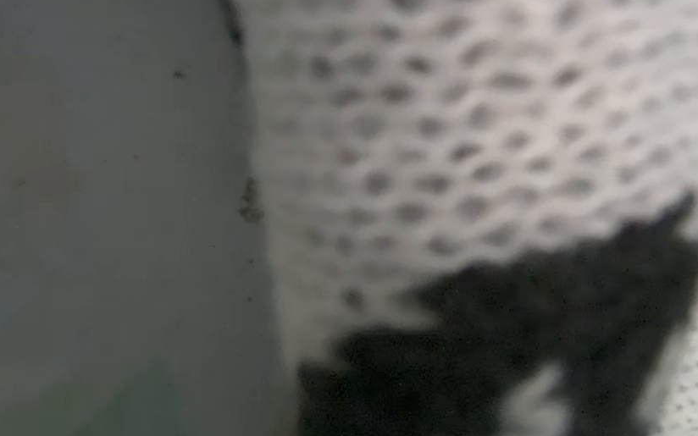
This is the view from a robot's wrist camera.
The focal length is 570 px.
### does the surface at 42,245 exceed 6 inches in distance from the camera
no

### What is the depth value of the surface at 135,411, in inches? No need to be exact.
It's 4 inches away.

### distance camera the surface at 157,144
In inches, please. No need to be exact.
About 3 inches.

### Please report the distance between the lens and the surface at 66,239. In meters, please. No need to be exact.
Around 0.09 meters.

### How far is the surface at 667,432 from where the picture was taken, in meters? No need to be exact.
Maybe 0.09 meters.

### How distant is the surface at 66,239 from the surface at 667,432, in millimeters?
~96 millimeters

